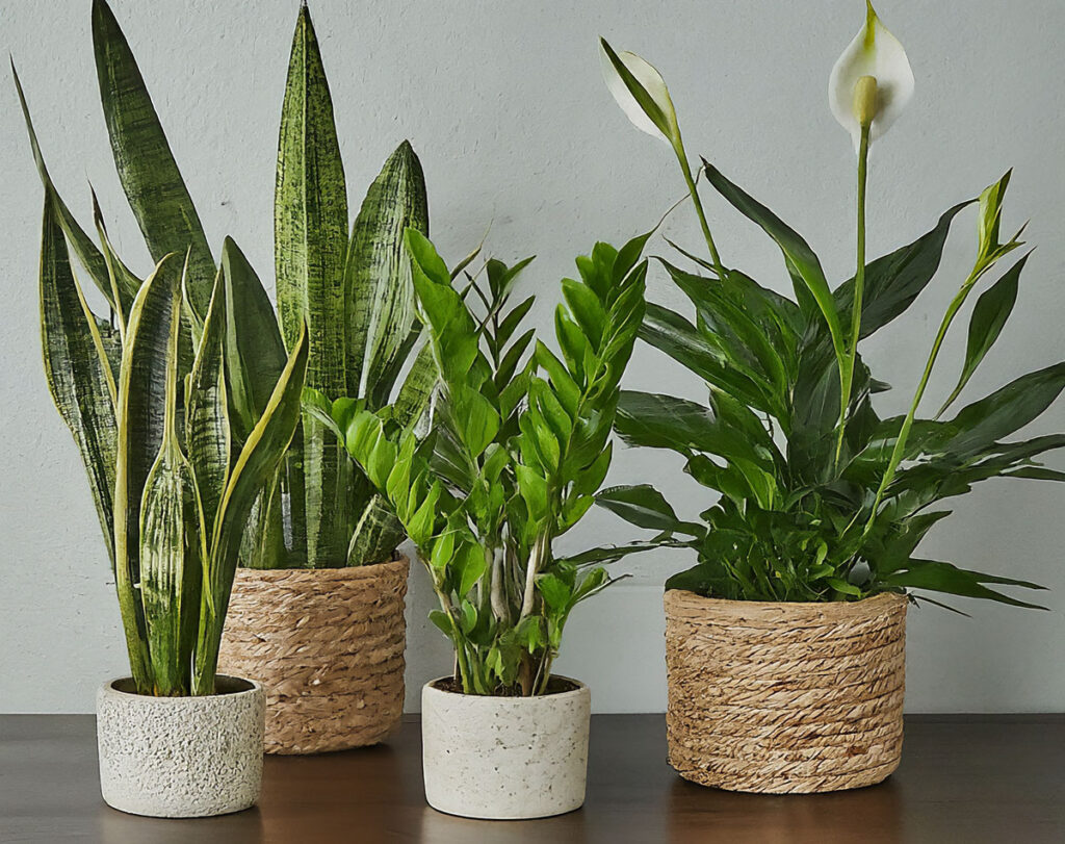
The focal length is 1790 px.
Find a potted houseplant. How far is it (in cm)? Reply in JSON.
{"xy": [164, 523], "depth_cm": 137.8}
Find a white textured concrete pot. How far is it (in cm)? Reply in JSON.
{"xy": [504, 752], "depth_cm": 139.0}
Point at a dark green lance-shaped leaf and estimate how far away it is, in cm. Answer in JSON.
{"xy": [139, 444], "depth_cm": 141.4}
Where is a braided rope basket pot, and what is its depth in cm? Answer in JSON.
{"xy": [784, 692], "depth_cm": 144.6}
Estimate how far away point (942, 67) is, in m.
1.800
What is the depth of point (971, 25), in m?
1.801
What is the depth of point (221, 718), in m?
1.387
